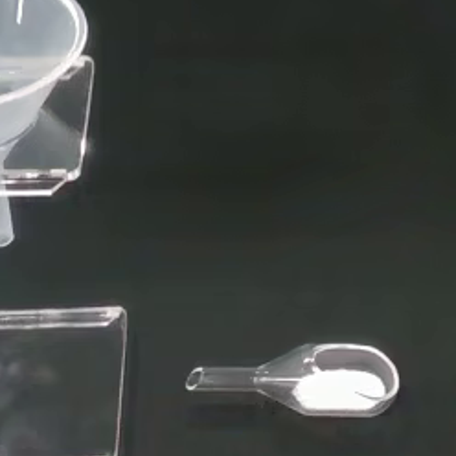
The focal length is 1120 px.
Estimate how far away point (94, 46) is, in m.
0.787
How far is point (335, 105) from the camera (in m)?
0.743
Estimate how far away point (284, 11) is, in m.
0.823
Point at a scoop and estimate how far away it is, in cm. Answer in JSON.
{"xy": [335, 379], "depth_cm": 56.9}
